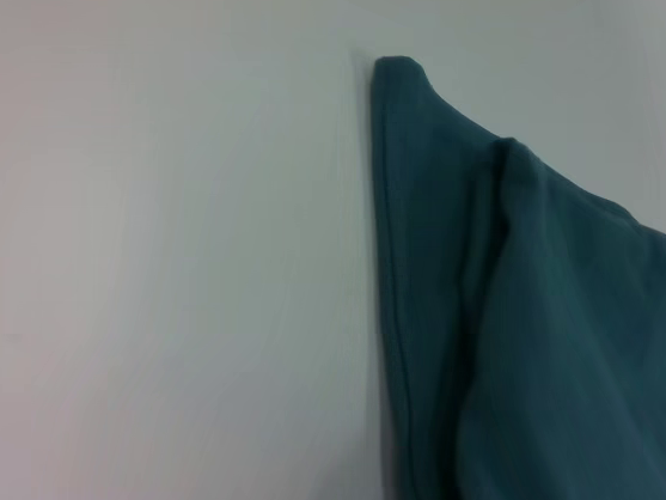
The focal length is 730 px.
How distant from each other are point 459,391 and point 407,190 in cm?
8.2

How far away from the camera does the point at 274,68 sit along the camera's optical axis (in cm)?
27.4

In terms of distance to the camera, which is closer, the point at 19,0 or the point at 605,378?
the point at 19,0

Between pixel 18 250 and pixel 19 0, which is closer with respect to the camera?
pixel 18 250

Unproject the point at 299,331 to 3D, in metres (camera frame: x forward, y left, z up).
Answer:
(0.220, 0.010, -0.025)

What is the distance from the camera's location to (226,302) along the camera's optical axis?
20.7cm

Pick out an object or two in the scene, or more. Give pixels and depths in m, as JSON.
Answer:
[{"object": "blue shirt", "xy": [553, 335], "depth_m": 0.247}]

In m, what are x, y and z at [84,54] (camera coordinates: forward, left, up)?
(0.216, 0.073, 0.058)

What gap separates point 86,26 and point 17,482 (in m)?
0.14

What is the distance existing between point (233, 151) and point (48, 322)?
90 millimetres

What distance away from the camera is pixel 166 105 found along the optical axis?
0.23 metres

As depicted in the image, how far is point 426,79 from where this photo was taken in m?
0.32

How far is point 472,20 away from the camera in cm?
42.0

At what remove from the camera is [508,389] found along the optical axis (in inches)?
9.08

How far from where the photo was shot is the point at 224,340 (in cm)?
20.0

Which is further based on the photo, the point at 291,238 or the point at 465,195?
the point at 465,195

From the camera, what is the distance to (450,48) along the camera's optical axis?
38.3cm
